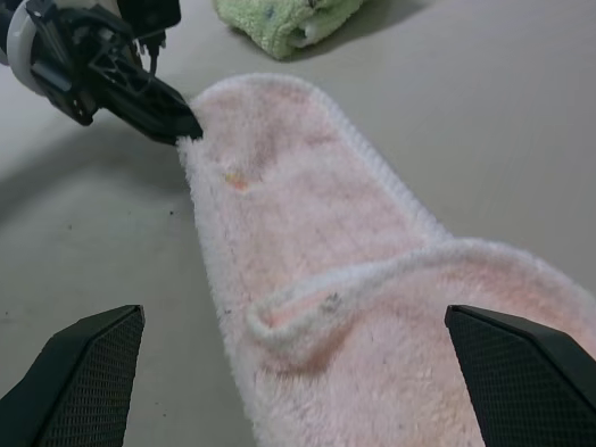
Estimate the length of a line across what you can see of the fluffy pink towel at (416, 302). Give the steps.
True size ≈ 13.1 cm
Opposite edges: (225, 346), (556, 271)
Size in pixels = √((556 - 225)² + (346 - 271)²) = 339 px
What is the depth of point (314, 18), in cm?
35.0
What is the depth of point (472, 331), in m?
0.093
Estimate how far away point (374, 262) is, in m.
0.195
